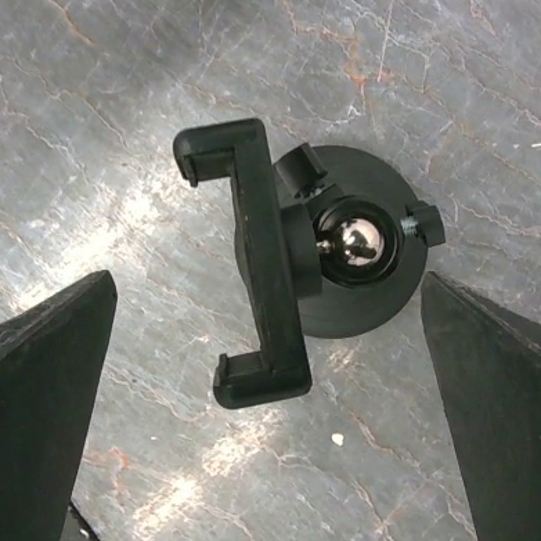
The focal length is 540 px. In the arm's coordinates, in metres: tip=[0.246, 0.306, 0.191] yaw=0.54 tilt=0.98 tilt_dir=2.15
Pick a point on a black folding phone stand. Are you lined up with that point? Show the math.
Black folding phone stand: at (336, 235)
Where the gripper would land if lowered vertically: (267, 285)
Error right in the image ≈ 0.019 m
Error up in the image ≈ 0.013 m
Image right, in the arm's axes = (cos(yaw), sin(yaw)) = (cos(0.54), sin(0.54)) = (0.858, 0.514)
Image up, in the arm's axes = (-sin(yaw), cos(yaw)) = (-0.514, 0.858)
Move = error right * image right + error up * image up = 0.019 * (0.858, 0.514) + 0.013 * (-0.514, 0.858) = (0.010, 0.021) m
New position = tip + move = (0.246, 0.306) + (0.010, 0.021) = (0.256, 0.327) m
Length of the move = sqrt(0.010^2 + 0.021^2) = 0.023 m
Lined up (within 0.02 m)? 0.023 >= 0.02, so no
